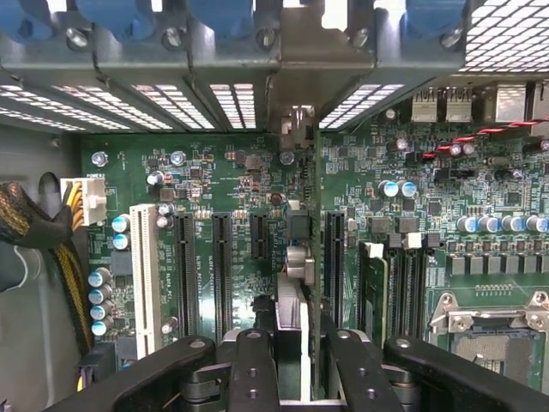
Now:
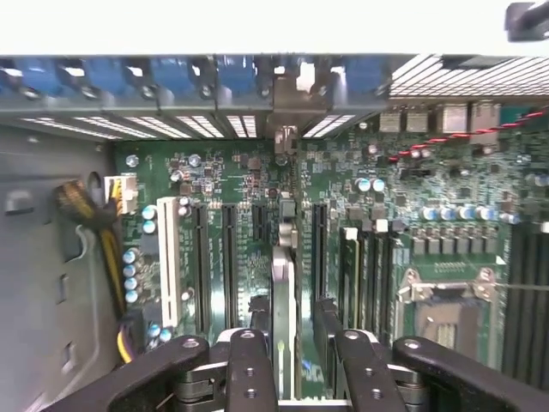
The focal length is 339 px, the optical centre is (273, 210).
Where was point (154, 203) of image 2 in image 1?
[127, 212]
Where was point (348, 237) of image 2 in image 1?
[372, 254]
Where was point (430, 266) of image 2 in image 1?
[470, 289]
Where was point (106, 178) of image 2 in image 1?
[63, 181]
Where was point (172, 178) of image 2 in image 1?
[150, 180]
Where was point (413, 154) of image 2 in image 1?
[454, 149]
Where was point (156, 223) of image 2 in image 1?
[129, 237]
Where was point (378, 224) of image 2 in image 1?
[410, 238]
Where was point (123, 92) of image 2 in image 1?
[32, 35]
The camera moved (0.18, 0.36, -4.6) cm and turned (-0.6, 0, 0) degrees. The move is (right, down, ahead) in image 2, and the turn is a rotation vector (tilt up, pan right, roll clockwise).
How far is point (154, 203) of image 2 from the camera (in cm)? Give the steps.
Match in image 1: (127, 212)
Lens distortion: small
Corrected for the turn = (127, 212) rotated by (0.6, 0, 0) degrees = (127, 208)
Disparity in x = 127 − 154 = -27 px
Pixels from centre = 127 − 273 = -146 px
Depth = (focal length × move right − pixels from centre × move ahead) / disparity = (339 × 0.18 − (-146) × (-4.6)) / (-27) = (61.02 − 671.6) / (-27) = -610.58 / (-27) = 22.6 cm
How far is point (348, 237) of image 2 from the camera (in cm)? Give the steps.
Match in image 1: (372, 254)
Lens distortion: small
Corrected for the turn = (372, 254) rotated by (0.6, 0, 0) degrees = (372, 250)
Disparity in x = 372 − 348 = 24 px
Pixels from centre = 372 − 273 = 99 px
Depth = (focal length × move right − pixels from centre × move ahead) / disparity = (339 × 0.18 − 99 × (-4.6)) / 24 = (61.02 − (-455.4)) / 24 = 516.42 / 24 = 21.5 cm
